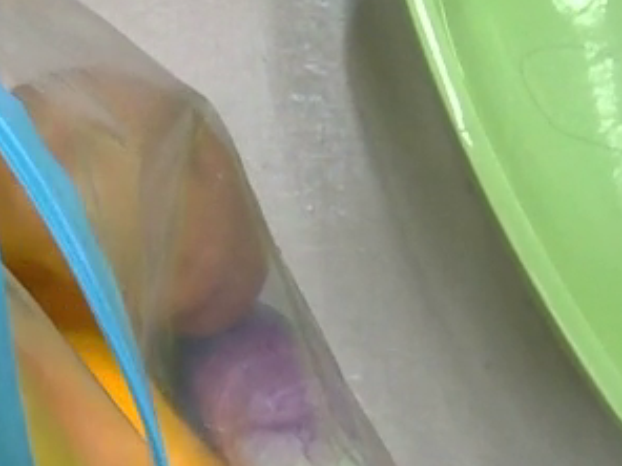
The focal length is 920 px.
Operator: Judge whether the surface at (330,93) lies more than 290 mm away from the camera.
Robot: yep
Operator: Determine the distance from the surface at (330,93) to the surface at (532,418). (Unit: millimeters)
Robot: ~145 mm
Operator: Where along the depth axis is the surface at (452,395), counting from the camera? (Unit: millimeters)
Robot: ~344 mm
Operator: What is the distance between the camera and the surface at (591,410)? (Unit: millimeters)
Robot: ~345 mm
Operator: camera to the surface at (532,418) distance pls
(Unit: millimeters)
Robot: ~343 mm
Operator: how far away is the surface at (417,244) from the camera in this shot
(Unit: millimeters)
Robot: ~356 mm
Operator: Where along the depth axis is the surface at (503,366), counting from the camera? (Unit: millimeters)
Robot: ~347 mm
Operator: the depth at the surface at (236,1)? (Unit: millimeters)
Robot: ~374 mm
